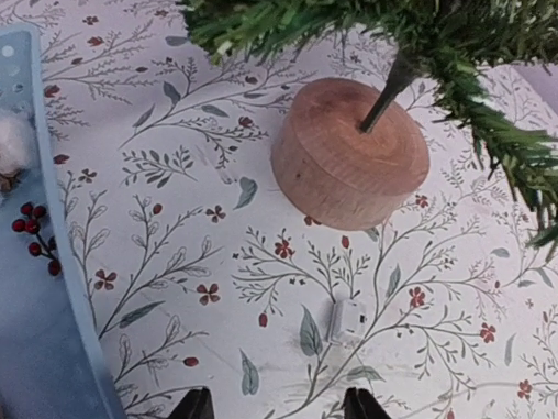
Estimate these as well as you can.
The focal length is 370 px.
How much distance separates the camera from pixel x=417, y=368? 22.5cm.
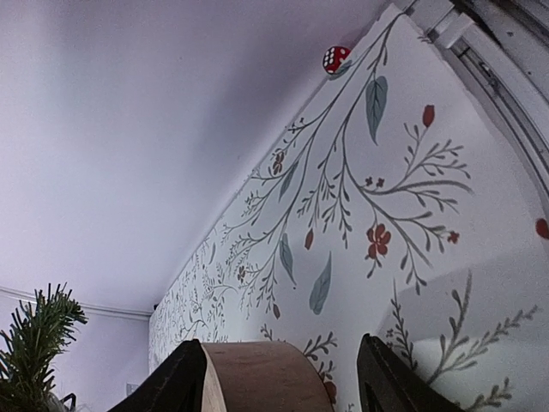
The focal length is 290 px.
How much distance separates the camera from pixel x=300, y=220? 16.5cm.
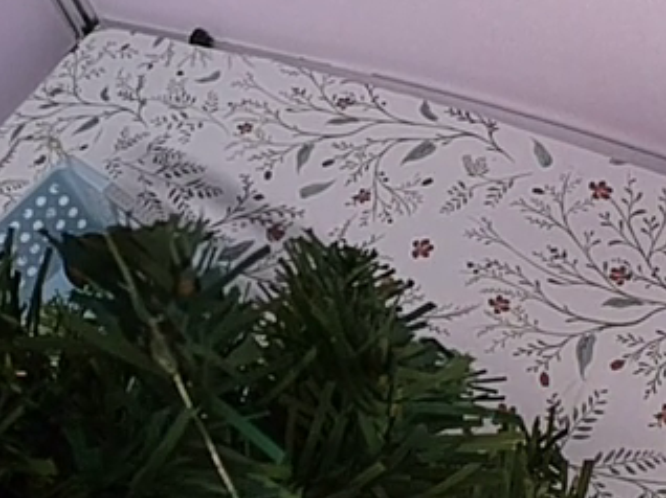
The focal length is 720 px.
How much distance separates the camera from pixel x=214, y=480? 10.9cm.
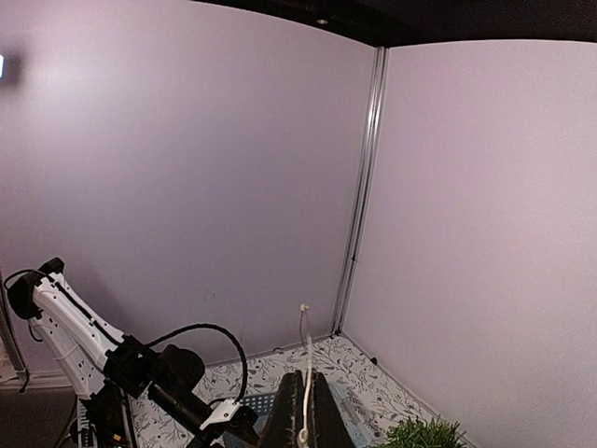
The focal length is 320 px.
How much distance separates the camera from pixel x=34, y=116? 46.9cm.
